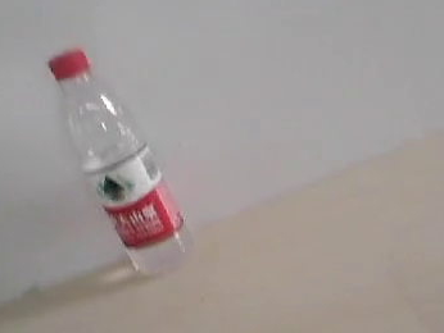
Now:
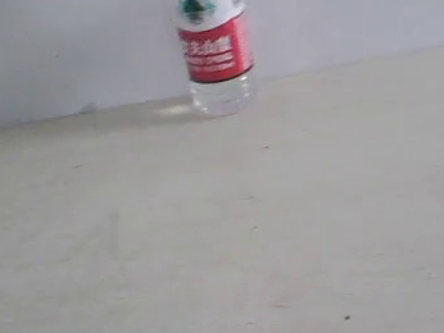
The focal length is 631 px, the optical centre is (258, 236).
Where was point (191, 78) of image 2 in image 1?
[126, 246]
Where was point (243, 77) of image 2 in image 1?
[175, 235]
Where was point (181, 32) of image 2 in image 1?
[107, 209]
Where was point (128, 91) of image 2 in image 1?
[70, 265]
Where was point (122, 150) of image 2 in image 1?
[71, 326]
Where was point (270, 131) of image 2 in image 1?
[208, 280]
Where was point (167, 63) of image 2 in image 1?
[102, 233]
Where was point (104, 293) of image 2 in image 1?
out of view
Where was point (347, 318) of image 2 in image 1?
out of view
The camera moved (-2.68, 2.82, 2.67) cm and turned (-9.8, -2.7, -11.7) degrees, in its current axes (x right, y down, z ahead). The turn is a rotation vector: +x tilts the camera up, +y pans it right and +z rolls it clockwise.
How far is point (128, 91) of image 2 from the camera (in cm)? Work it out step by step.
Same point in image 1: (70, 265)
Lens distortion: small
With the camera's turn undone = (70, 265) rotated by (9.8, 2.7, 11.7) degrees = (109, 122)
Disparity in y = 122 − 91 = 31 px
Pixels from centre = 122 − 236 = -114 px
Depth = (focal length × move down − pixels from centre × move ahead) / disparity = (631 × 2.82 − (-114) × 2.67) / 31 = (1779.42 − (-304.38)) / 31 = 2083.8 / 31 = 67.2 cm
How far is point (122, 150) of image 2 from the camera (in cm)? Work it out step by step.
Same point in image 1: (71, 326)
Lens distortion: small
With the camera's turn undone = (71, 326) rotated by (9.8, 2.7, 11.7) degrees = (100, 182)
Disparity in y = 182 − 150 = 32 px
Pixels from centre = 182 − 236 = -54 px
Depth = (focal length × move down − pixels from centre × move ahead) / disparity = (631 × 2.82 − (-54) × 2.67) / 32 = (1779.42 − (-144.18)) / 32 = 1923.6 / 32 = 60.1 cm
